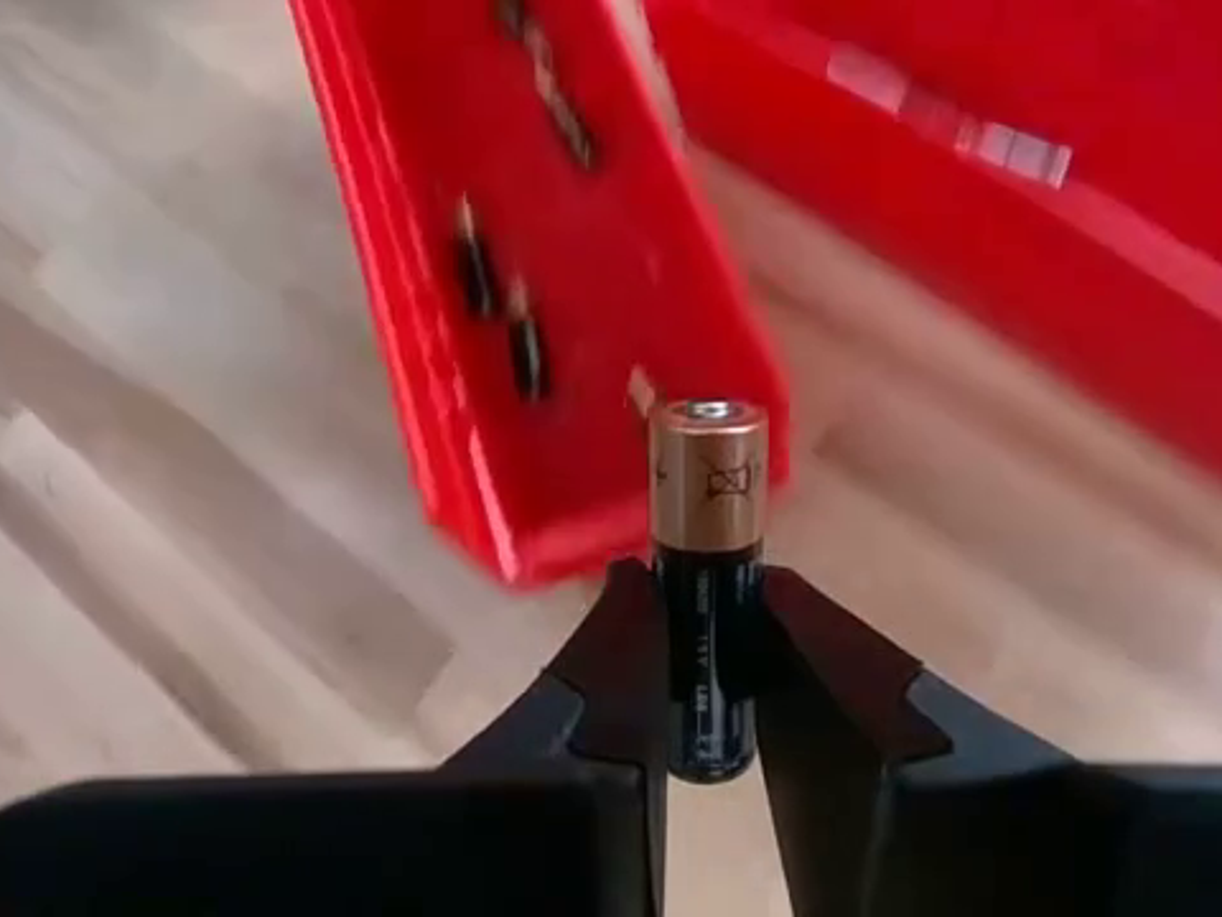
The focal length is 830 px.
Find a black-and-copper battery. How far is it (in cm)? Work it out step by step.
Pixel: (709, 574)
Edge pixels: (707, 401), (707, 783)
Size in pixels = 783 - 401 = 382 px
True size ≈ 4.4 cm
Distance from the camera = focal length × true size / size in pixels = 830 × 4.4 / 382 = 9.6 cm
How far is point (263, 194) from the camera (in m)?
0.381
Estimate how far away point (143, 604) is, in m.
0.332
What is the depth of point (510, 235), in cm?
35.5
